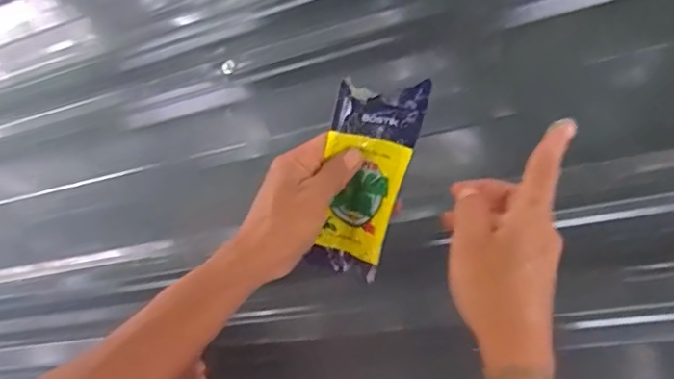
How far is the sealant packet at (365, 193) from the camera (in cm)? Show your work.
Opposite edges: (429, 78), (366, 282)
Physical size ~ 17.0 cm
Size in the image = sqrt((429 - 366)**2 + (282 - 78)**2) = 214 px
Focal length ~ 570 px
Depth = focal length * physical size / size in the image = 570 * 17.0 / 214 = 45.3 cm
